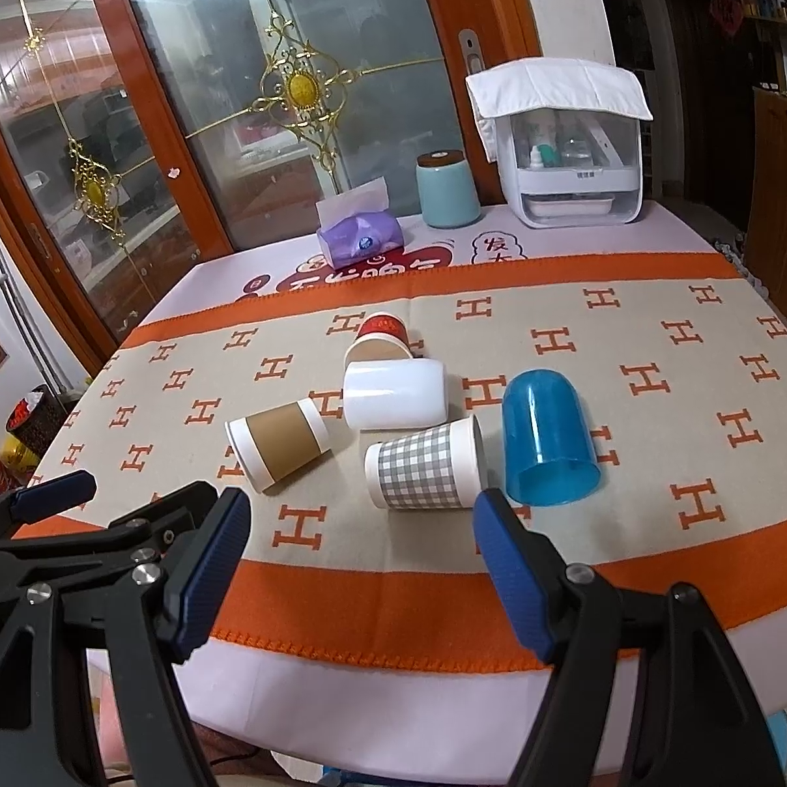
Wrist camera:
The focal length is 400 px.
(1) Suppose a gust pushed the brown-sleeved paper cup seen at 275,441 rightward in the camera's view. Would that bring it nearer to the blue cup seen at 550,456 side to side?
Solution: yes
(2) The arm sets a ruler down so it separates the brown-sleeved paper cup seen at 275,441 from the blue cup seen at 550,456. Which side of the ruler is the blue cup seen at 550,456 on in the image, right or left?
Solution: right
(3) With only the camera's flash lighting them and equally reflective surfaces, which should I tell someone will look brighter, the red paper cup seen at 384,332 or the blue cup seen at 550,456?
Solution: the blue cup
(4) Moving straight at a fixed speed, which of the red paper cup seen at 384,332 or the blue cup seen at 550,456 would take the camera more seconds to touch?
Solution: the red paper cup
